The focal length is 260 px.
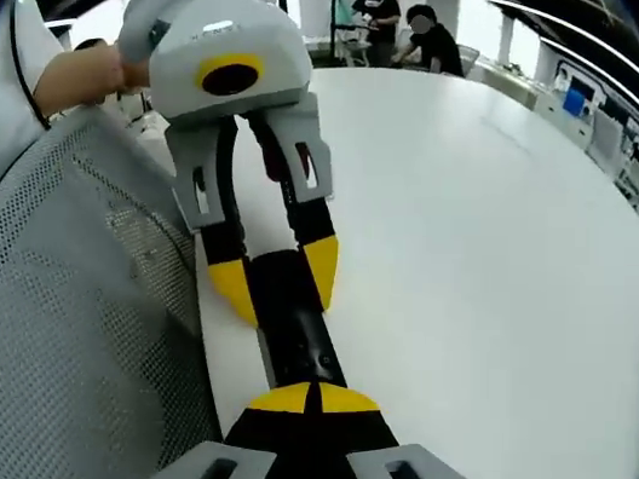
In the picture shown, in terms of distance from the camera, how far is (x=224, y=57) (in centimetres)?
7.0

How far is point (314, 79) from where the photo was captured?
57.9 centimetres

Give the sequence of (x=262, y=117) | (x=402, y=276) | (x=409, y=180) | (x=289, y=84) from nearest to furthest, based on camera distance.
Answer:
(x=289, y=84), (x=262, y=117), (x=402, y=276), (x=409, y=180)

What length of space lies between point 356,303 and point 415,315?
44 mm

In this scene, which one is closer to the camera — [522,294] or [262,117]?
[262,117]

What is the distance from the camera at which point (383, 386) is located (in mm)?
133

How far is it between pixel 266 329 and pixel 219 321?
3.8 cm

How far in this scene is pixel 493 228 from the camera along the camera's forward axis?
22.2 cm

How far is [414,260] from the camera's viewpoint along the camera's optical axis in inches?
7.70

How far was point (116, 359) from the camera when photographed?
0.135 meters

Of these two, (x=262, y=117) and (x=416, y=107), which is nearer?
(x=262, y=117)

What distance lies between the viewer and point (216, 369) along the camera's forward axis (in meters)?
0.139

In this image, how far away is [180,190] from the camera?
0.123m

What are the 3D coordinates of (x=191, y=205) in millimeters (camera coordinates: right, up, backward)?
(-69, 20, -126)

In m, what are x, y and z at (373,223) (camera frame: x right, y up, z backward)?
(0.047, 0.015, -0.222)

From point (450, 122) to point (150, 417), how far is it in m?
0.593

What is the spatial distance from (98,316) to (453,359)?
26.8 cm

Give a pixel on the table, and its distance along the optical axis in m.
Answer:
(502, 252), 0.201 m
